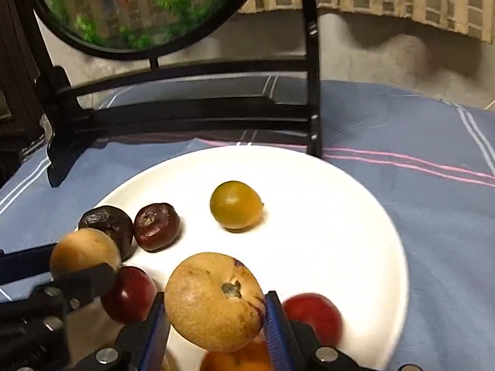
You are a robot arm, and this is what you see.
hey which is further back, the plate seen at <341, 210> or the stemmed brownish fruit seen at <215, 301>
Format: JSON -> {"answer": "plate"}
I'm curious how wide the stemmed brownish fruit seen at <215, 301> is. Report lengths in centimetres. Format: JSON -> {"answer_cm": 4.0}
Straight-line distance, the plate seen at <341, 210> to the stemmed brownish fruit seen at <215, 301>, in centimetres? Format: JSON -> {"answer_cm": 15.3}
